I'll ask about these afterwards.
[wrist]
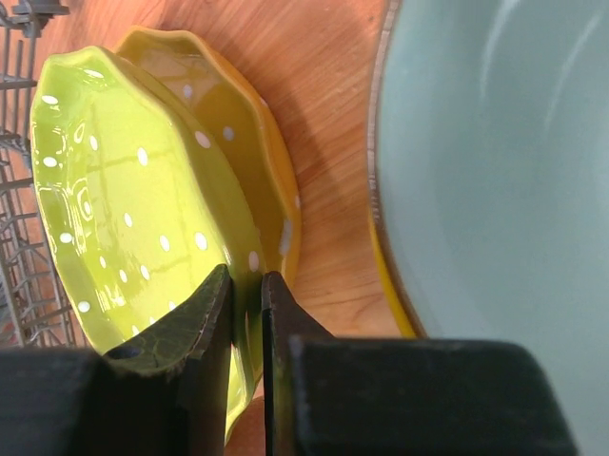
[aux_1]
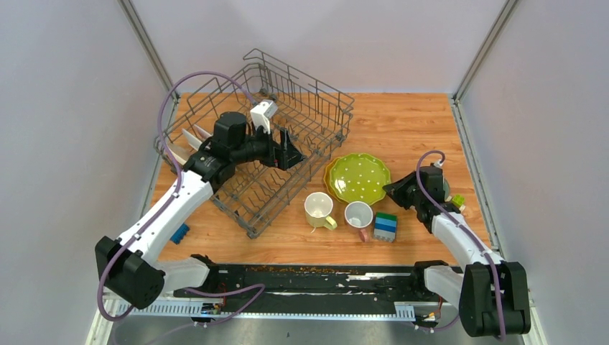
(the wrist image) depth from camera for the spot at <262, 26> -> 0.190 m.
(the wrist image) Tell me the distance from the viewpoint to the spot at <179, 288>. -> 0.198 m.
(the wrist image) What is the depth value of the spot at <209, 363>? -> 0.085 m.
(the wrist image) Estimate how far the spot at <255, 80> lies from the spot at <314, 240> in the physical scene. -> 0.085 m.
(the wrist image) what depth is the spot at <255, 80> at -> 0.201 m.
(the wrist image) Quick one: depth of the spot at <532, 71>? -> 0.128 m.
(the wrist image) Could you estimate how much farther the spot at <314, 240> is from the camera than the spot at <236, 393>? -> 0.065 m.
